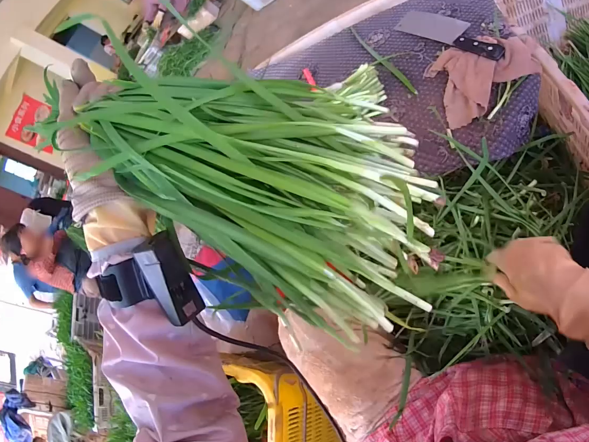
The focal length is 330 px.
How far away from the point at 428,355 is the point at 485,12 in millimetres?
659

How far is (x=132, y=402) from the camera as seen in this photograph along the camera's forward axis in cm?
21.2

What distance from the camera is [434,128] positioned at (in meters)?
0.468

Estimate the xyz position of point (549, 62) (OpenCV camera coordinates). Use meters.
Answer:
(0.410, -0.268, 0.367)

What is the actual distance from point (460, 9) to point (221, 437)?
2.508ft

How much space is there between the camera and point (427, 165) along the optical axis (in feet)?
1.535

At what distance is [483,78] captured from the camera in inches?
16.57

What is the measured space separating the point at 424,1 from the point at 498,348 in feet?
2.313

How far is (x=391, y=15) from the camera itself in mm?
607

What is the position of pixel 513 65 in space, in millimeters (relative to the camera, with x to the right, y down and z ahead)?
(337, -252, 388)

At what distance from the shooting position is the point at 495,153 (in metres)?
0.402

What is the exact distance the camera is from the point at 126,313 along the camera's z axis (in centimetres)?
22.9

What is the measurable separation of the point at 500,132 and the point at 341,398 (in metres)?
0.458

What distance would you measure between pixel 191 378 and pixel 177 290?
84mm

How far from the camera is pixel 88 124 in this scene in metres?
0.207

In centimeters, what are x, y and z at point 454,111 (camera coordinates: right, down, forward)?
(24.8, -17.5, 45.1)

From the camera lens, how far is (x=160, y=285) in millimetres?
218
